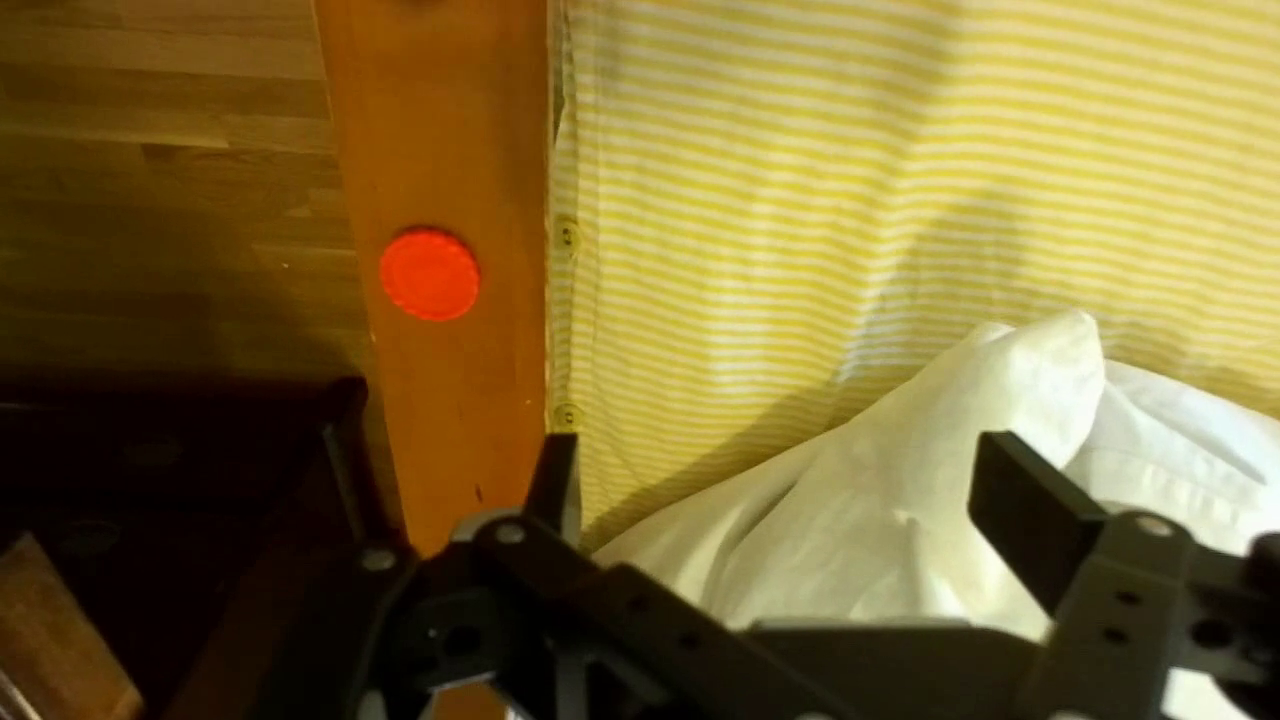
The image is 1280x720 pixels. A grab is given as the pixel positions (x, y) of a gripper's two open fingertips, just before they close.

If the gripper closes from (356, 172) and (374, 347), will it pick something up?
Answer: No

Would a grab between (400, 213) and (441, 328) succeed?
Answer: Yes

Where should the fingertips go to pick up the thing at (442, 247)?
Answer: [[354, 235], [506, 307]]

